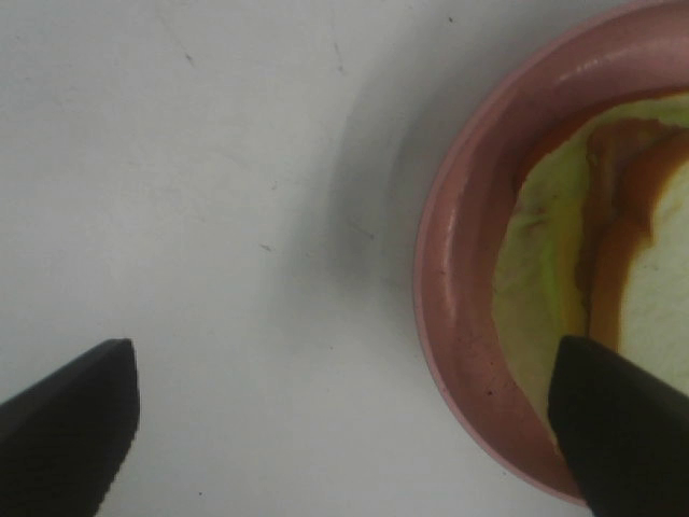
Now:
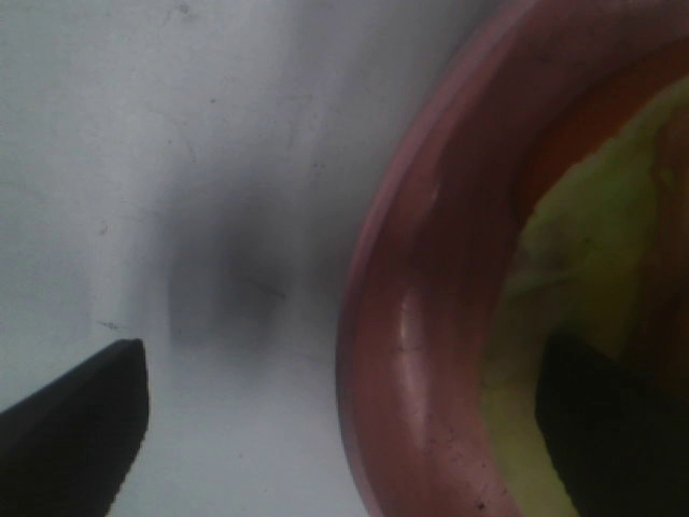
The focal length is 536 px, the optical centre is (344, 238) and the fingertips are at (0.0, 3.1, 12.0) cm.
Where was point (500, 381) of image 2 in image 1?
[505, 287]
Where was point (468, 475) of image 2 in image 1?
[482, 369]
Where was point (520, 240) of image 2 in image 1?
[518, 196]
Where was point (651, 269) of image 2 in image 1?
[589, 208]
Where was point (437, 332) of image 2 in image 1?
[465, 258]
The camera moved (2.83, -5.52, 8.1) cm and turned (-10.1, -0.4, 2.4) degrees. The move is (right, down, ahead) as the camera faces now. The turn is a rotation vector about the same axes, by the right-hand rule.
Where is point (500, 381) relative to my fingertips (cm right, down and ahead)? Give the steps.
Same point in image 1: (505, 287)
Lens distortion: small
Corrected for the turn = (505, 287) rotated by (10.1, 0.4, -2.4) degrees = (509, 185)
Shift in y = 185 - 381 = -196 px
Pixels from centre = 185 - 238 = -53 px
Depth = (focal length * move down - pixels from centre * move ahead) / shift = (536 * (-5.52) - (-53) * 8.1) / (-196) = (-2958.72 - (-429.3)) / (-196) = -2529.42 / (-196) = 12.9 cm
Right of the camera = (x - centre x) * depth / focal length = (500 - 344) * 12.9 / 536 = 3.8 cm
Down from the camera = (y - centre y) * depth / focal length = (381 - 238) * 12.9 / 536 = 3.4 cm
From the fingertips = (right, down, depth) - fingertips = (3.8, 3.4, 12.9) - (0.0, 3.1, 12.0) = (3.8, 0.3, 0.9) cm
Would closing now pinch that exact spot? maybe
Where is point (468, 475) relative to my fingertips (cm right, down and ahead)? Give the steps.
Same point in image 1: (482, 369)
Lens distortion: small
Corrected for the turn = (482, 369) rotated by (10.1, 0.4, -2.4) degrees = (486, 266)
Shift in y = 266 - 475 = -209 px
Pixels from centre = 266 - 238 = 28 px
Depth = (focal length * move down - pixels from centre * move ahead) / shift = (536 * (-5.52) - 28 * 8.1) / (-209) = (-2958.72 - 226.8) / (-209) = -3185.52 / (-209) = 15.2 cm
Right of the camera = (x - centre x) * depth / focal length = (468 - 344) * 15.2 / 536 = 3.5 cm
Down from the camera = (y - centre y) * depth / focal length = (475 - 238) * 15.2 / 536 = 6.7 cm
From the fingertips = (right, down, depth) - fingertips = (3.5, 6.7, 15.2) - (0.0, 3.1, 12.0) = (3.5, 3.6, 3.2) cm
Would closing now pinch that exact spot? no
